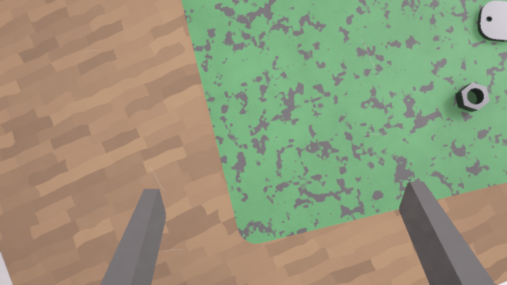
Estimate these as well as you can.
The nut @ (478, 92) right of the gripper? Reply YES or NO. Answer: YES.
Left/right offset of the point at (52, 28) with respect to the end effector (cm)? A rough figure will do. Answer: Roughly 16 centimetres to the left for the point at (52, 28).
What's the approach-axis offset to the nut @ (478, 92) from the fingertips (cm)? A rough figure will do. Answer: Close to 10 centimetres.
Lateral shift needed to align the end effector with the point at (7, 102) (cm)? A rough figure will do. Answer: Estimate: 19 centimetres to the left.
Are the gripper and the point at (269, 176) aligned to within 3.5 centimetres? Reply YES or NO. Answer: NO.
